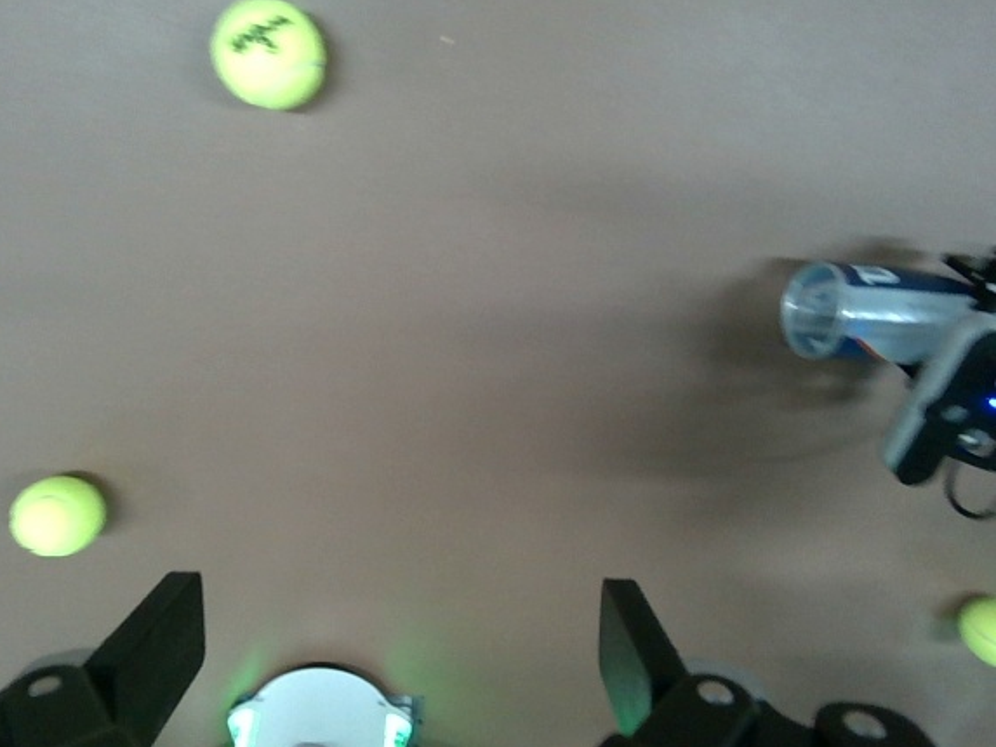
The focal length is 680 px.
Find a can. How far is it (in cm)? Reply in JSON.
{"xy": [866, 311], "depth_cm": 46.4}
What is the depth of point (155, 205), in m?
0.51
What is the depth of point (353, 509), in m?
0.62
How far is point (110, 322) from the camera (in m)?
0.55
